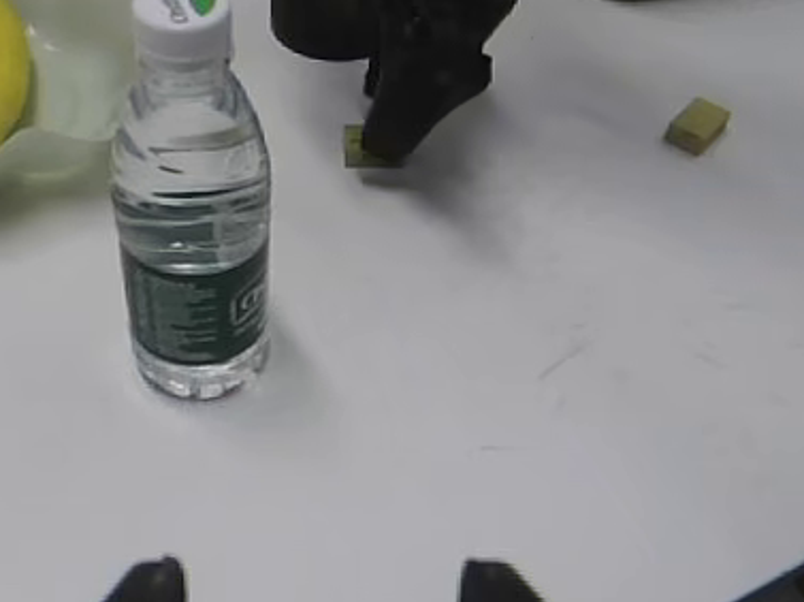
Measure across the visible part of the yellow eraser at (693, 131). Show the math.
Real size ≈ 3.0 cm
Edge pixels: (679, 146), (718, 107)
Apparent size = √((718 - 679)² + (146 - 107)²) = 55 px
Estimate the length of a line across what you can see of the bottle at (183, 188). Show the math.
Real size ≈ 5.5 cm
Edge pixels: (114, 188), (269, 188)
Apparent size = 269 - 114 = 155 px
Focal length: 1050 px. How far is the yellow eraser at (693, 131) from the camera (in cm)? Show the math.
Depth = focal length × real size / apparent size = 1050 × 3.0 / 55 = 57.3 cm
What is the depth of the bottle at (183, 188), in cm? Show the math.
Depth = focal length × real size / apparent size = 1050 × 5.5 / 155 = 37.3 cm
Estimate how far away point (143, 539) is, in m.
0.399
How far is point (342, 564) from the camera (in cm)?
39.5
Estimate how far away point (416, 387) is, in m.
0.452
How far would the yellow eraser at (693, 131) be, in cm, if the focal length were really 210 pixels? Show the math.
Depth = focal length × real size / apparent size = 210 × 3.0 / 55 = 11.5 cm
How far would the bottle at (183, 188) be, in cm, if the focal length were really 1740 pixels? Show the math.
Depth = focal length × real size / apparent size = 1740 × 5.5 / 155 = 61.7 cm
